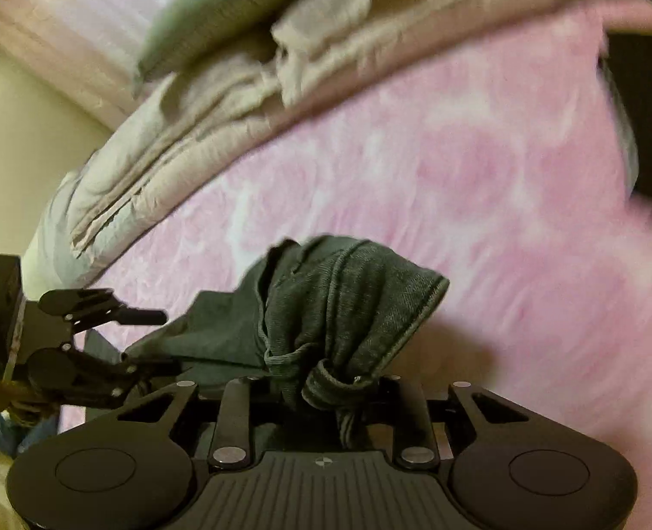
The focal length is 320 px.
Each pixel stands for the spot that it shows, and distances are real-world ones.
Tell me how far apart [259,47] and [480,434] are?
53.6cm

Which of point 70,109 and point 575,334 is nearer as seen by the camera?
point 575,334

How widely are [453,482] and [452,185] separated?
232 mm

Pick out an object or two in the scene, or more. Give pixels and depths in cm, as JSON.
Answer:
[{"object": "beige quilt", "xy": [173, 138], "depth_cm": 50.8}, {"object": "green pillow", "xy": [238, 17], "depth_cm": 39.1}]

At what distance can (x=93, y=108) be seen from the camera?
1.399 meters

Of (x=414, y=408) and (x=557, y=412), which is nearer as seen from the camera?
(x=414, y=408)

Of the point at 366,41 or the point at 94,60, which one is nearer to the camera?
the point at 366,41

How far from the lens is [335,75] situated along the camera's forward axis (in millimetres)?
388

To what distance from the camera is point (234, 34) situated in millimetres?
417

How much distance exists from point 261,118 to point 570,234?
43.4 centimetres

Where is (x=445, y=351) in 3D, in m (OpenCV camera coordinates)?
(0.073, 0.052, 0.181)

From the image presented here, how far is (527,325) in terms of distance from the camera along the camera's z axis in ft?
0.520

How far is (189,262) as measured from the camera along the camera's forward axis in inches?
16.86

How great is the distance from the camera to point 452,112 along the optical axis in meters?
0.276

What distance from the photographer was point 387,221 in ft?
0.849

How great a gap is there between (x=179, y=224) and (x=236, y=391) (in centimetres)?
50.5

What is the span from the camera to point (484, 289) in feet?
0.608

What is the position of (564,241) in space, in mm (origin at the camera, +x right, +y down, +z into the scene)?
(154, -18, 165)
